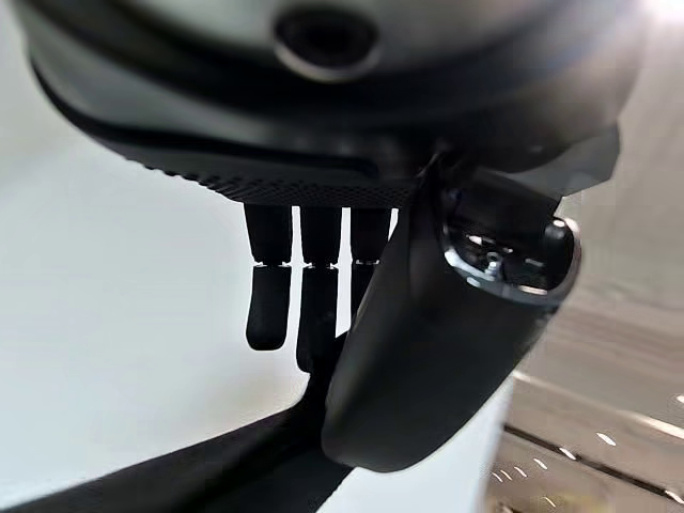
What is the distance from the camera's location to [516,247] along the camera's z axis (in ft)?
0.223

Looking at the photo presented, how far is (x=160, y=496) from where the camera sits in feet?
0.324

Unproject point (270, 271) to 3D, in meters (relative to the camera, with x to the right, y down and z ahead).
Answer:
(-0.041, 0.002, 0.151)

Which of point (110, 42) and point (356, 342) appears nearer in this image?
point (110, 42)

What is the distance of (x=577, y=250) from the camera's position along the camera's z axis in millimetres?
68

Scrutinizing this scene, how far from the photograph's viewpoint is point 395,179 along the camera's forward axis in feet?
0.229

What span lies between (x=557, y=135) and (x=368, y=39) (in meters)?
0.034

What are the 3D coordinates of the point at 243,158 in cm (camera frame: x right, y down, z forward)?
(-2.3, -2.2, 6.5)

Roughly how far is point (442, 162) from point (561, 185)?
23 mm

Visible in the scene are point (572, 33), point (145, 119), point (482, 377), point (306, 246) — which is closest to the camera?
point (572, 33)

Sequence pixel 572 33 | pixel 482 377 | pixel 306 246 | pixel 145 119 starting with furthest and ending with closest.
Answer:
pixel 306 246 > pixel 482 377 > pixel 145 119 > pixel 572 33

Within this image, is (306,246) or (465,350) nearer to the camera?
(465,350)

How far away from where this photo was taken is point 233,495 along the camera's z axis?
4.30 inches

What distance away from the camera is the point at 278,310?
155 mm

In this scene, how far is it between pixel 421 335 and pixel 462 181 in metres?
0.033

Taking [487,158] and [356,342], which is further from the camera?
[356,342]

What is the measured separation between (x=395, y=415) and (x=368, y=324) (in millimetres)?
32

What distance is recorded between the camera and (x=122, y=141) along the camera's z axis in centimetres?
6.3

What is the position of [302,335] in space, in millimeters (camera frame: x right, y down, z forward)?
(-25, 31, 151)

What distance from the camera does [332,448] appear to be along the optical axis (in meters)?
0.116

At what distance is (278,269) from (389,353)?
0.088 m

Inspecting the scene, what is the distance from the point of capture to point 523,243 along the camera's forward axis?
6.8 cm
